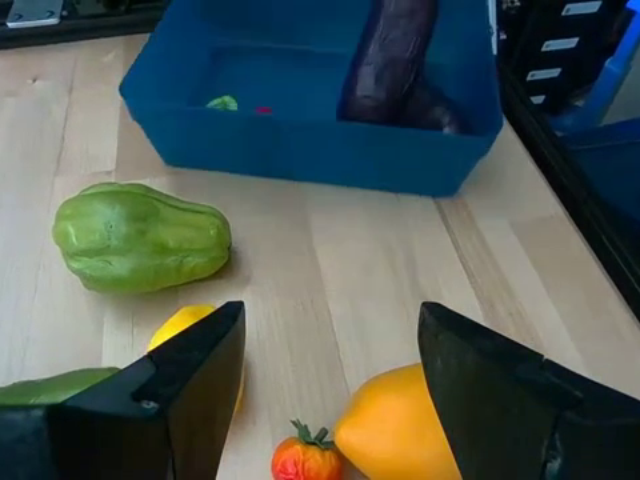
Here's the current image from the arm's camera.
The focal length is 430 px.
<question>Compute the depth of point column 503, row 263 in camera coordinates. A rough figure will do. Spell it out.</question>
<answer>Two hundred ninety-six millimetres.</answer>
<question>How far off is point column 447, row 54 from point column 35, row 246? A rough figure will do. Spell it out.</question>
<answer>Three hundred seventy-six millimetres.</answer>
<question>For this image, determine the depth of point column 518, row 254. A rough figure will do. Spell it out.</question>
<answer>Three hundred two millimetres.</answer>
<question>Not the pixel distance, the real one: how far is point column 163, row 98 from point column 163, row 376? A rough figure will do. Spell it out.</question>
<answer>Three hundred twenty-one millimetres.</answer>
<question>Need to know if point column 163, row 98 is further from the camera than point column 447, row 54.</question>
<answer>No.</answer>
